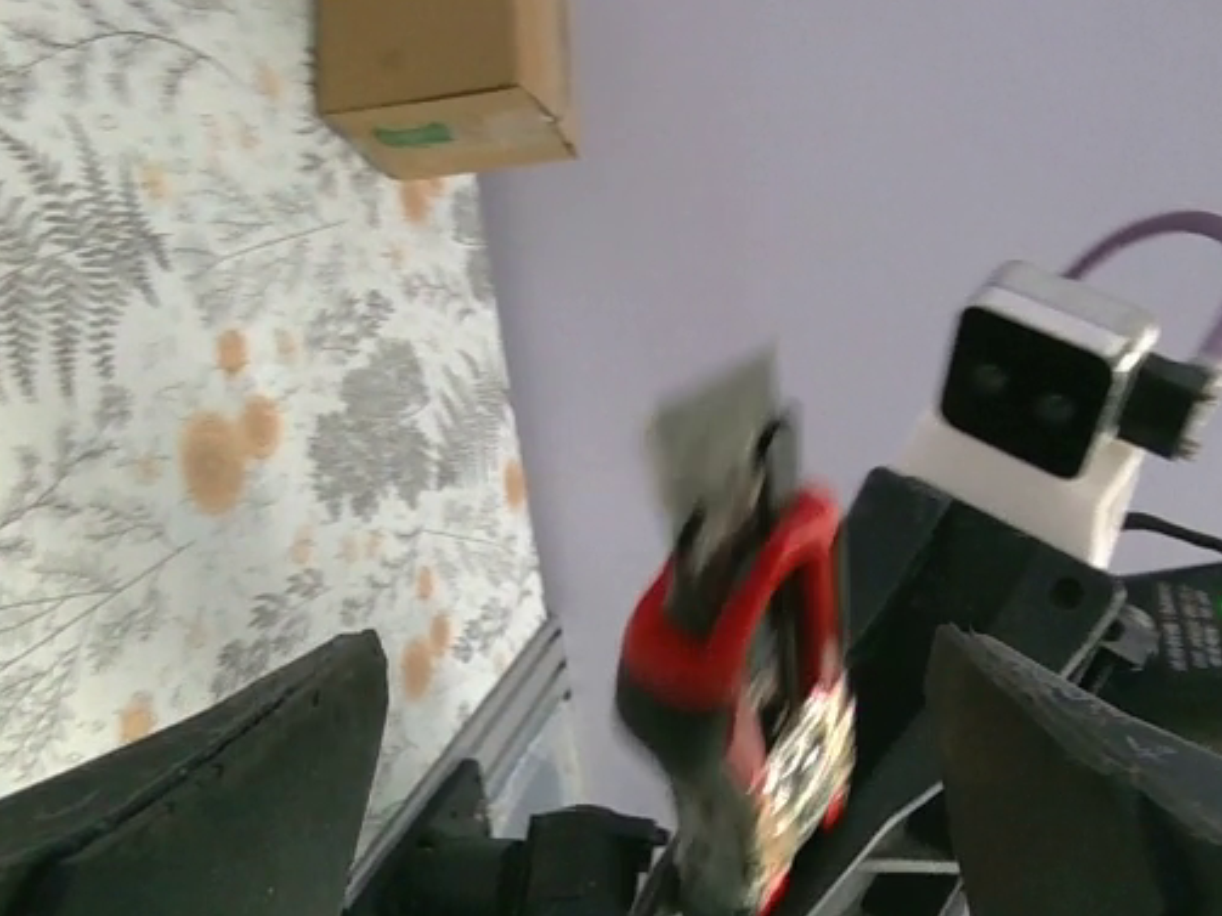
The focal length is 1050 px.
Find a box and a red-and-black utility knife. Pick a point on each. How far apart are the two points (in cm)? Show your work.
Box: at (440, 1), depth: about 55.2 cm
Red-and-black utility knife: at (734, 696), depth: about 12.0 cm
Offset across the image: about 32.6 cm
Depth offset = 55.2 - 12.0 = 43.2 cm
Straight-line distance = sqrt(offset across the image^2 + depth offset^2) = sqrt(32.6^2 + 43.2^2) = 54.1 cm
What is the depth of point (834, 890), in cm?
20.0
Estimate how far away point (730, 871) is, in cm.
16.5
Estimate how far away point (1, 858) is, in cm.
6.7
